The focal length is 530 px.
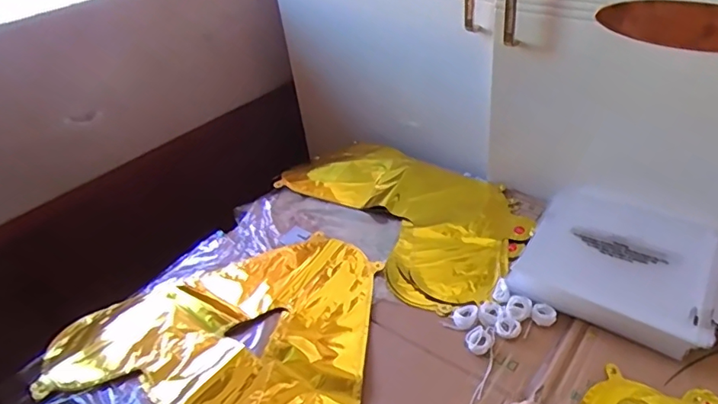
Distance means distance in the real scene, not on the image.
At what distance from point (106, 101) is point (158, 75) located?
0.137 metres

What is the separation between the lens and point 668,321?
1.774 ft

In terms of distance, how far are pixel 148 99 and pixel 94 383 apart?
2.136 feet

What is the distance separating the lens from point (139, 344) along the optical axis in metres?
0.633

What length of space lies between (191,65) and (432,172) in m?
0.621

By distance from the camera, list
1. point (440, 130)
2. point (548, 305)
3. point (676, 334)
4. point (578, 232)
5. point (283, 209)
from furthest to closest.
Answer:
point (440, 130), point (283, 209), point (578, 232), point (548, 305), point (676, 334)

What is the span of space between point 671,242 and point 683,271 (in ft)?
0.182

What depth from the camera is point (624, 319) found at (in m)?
0.560

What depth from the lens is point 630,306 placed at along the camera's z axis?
1.859 feet

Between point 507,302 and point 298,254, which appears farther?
point 298,254

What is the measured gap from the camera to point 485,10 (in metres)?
0.725

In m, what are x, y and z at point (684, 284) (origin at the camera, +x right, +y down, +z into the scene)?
(0.376, 0.095, 0.573)

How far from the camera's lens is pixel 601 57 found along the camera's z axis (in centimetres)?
64.3

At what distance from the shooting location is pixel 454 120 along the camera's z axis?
1.204 m

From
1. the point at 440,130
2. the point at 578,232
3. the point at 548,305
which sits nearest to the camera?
the point at 548,305

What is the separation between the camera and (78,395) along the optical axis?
23.20 inches

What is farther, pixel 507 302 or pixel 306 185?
pixel 306 185

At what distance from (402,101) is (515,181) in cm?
51.9

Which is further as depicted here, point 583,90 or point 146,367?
point 583,90

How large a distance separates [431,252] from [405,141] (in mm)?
620

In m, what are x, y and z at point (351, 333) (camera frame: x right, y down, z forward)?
(-0.007, 0.151, 0.605)

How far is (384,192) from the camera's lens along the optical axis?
0.815 m

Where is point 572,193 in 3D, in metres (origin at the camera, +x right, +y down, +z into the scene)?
(0.303, -0.011, 0.724)
